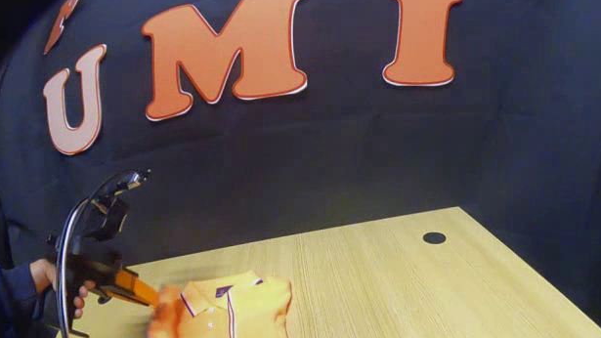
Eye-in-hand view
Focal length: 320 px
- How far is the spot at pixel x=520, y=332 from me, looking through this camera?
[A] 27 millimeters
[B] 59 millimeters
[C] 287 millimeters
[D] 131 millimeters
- C
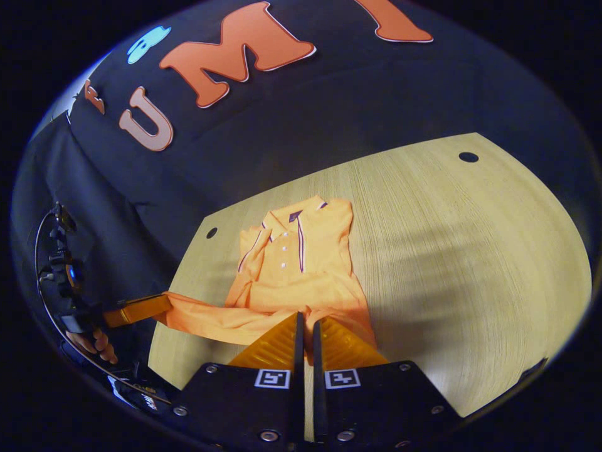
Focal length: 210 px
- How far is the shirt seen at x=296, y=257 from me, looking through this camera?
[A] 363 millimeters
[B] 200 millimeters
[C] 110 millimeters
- A
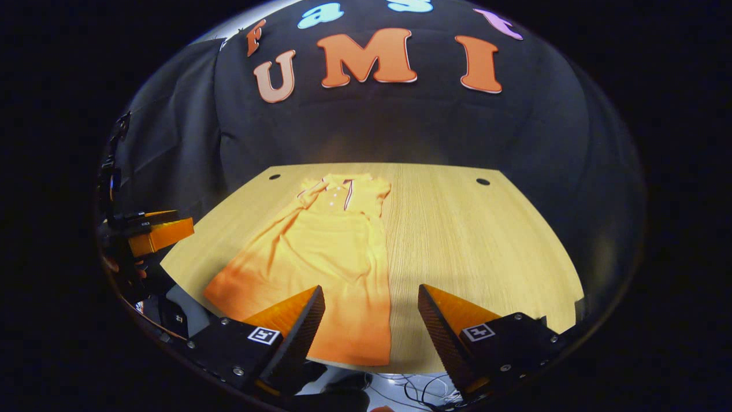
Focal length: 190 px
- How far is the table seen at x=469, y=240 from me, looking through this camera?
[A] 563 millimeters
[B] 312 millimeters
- B
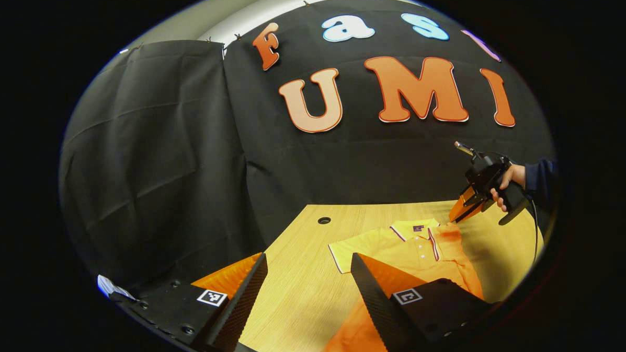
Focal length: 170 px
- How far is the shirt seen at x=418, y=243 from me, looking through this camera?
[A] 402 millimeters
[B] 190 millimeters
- A
